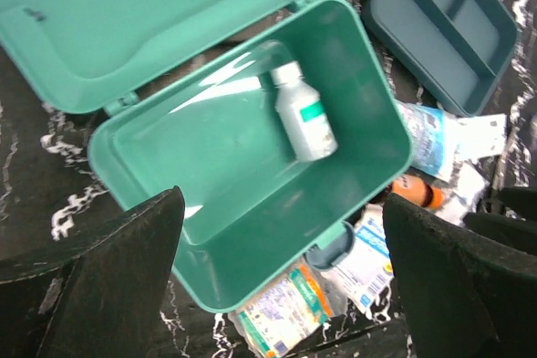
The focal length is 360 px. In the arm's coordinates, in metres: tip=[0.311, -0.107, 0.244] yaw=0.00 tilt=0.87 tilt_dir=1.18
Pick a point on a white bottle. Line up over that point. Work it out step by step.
White bottle: at (298, 105)
Going straight down, the gripper lands at: (189, 152)
Gap right in the picture ~ 0.097 m
Gap up in the picture ~ 0.046 m
Picture right, in the arm's axes = (cos(yaw), sin(yaw)) = (cos(0.00), sin(0.00)) = (1.000, 0.000)
Picture up, in the arm's axes = (-sin(yaw), cos(yaw)) = (0.000, 1.000)
Move = gap right * picture right + gap up * picture up = 0.097 * (1.000, 0.000) + 0.046 * (0.000, 1.000) = (0.097, 0.046) m
New position = tip + move = (0.311, -0.107) + (0.097, 0.046) = (0.408, -0.061) m
Distance to move = sqrt(0.097**2 + 0.046**2) = 0.107 m
Already lined up (within 0.02 m)? 0.107 >= 0.02, so no
